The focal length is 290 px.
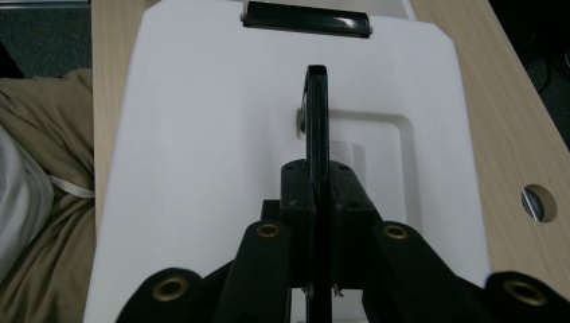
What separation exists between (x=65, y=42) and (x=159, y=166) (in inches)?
50.83

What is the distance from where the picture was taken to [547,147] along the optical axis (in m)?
0.404

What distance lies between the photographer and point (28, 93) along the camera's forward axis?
40.2 centimetres

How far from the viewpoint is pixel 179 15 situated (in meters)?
0.140

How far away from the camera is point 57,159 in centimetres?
39.1

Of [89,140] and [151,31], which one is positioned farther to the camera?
[89,140]

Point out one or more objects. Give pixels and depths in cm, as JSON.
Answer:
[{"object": "lid", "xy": [203, 135], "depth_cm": 12.0}, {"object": "handle", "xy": [316, 113], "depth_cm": 9.7}]

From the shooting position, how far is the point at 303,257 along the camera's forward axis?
0.245 feet

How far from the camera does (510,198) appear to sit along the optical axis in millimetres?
370

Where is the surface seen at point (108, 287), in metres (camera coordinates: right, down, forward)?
(-0.057, 0.041, 0.094)

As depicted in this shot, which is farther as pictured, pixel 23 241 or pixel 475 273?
pixel 23 241

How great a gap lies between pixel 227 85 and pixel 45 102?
0.409m

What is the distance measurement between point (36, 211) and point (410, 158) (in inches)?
16.94

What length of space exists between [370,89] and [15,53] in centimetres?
136.9

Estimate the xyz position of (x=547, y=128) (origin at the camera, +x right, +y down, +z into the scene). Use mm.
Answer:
(376, -47, 415)

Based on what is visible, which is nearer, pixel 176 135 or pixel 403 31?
pixel 176 135

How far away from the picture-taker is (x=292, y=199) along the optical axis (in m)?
0.078

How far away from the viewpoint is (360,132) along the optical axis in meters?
0.140
